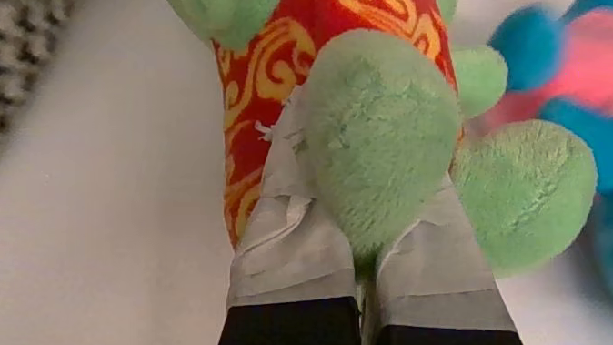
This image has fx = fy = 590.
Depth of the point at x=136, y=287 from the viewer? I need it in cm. 21.9
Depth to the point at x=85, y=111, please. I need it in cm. 26.0
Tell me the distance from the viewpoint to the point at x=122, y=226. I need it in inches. 9.1
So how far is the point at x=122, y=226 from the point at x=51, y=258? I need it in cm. 2.8
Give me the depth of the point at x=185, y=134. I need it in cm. 26.2
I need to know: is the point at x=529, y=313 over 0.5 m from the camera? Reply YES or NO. NO
